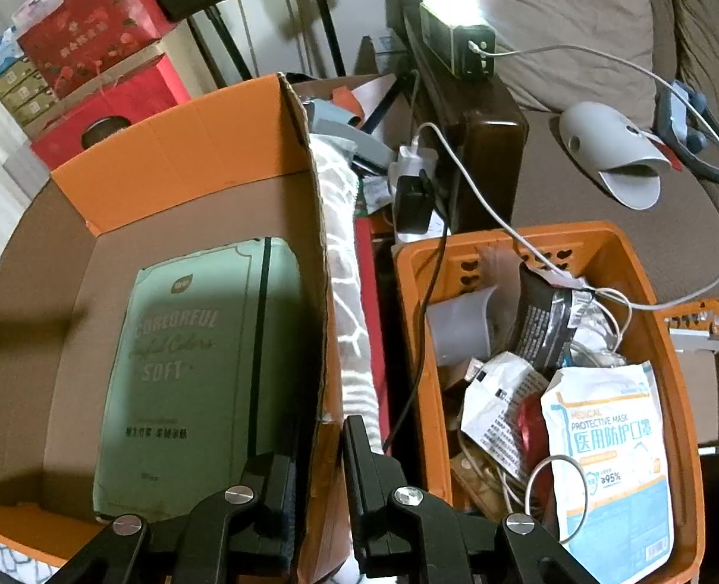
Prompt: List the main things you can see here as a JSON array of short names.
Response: ["open cardboard box", "pale green pack", "orange plastic basket", "protective mask packet", "white cables", "red boxes", "sofa", "black gripper jaws"]

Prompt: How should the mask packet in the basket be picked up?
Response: Grip it gently by a free edge and lift it slowly, keeping clear of the cable lying over it.

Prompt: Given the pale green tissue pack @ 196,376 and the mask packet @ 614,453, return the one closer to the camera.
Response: the pale green tissue pack

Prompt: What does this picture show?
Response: It shows a cluttered room with an open cardboard box holding a pale green pack, next to an orange basket full of packets and cables, with black gripper jaws in front.

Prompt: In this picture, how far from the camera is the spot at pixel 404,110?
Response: 622 mm

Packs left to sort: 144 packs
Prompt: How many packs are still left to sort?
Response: There are 144 packs left to sort.

